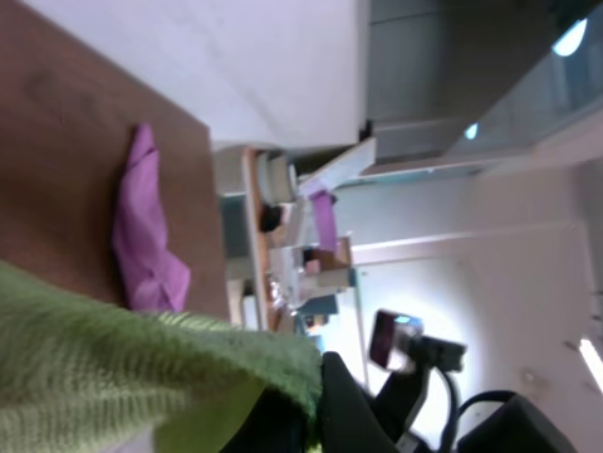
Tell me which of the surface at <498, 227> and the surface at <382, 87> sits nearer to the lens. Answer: the surface at <382, 87>
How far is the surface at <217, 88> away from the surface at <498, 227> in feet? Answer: about 9.8 feet
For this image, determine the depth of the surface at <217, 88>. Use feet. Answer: about 2.7 feet
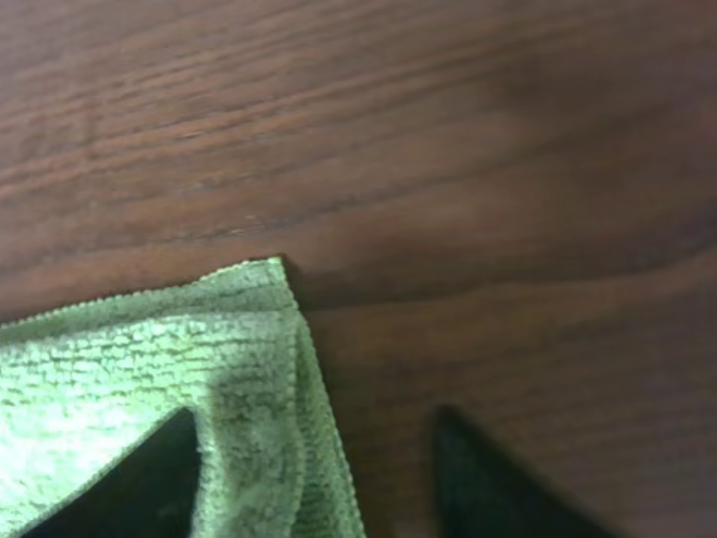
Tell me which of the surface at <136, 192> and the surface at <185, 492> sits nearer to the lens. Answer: the surface at <185, 492>
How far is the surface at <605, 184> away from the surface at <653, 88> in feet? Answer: about 0.1 feet
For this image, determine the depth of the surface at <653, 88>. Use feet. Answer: about 0.5 feet
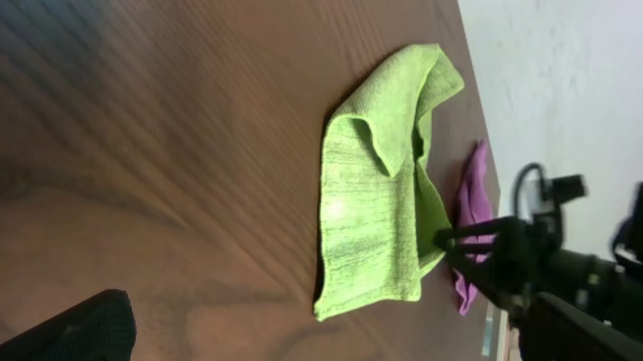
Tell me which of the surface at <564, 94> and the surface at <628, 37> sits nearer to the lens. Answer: the surface at <628, 37>
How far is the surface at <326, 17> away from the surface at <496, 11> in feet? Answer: about 1.6 feet
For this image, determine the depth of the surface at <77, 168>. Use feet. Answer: about 0.5 feet
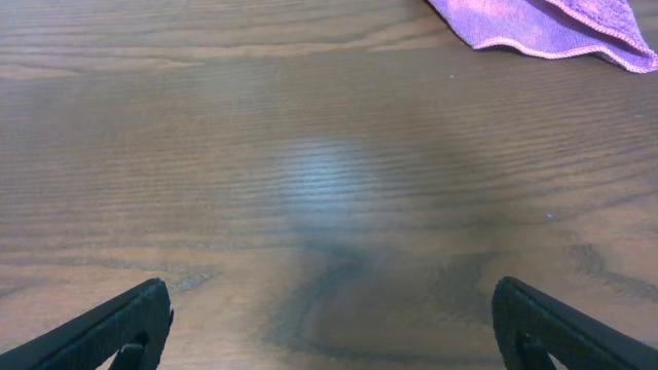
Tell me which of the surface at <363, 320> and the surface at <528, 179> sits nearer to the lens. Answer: the surface at <363, 320>
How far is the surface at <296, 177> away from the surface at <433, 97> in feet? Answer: about 0.4 feet
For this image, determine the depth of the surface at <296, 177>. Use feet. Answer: about 0.7 feet
